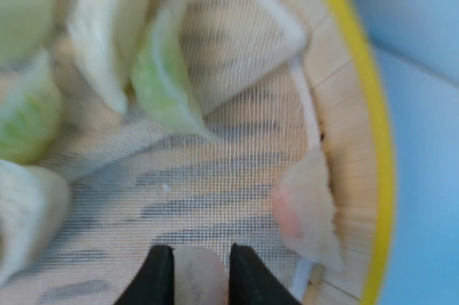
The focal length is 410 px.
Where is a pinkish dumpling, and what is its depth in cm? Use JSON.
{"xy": [304, 210], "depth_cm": 16.4}
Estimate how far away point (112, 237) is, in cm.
17.0
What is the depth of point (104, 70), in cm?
14.9
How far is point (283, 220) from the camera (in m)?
0.17
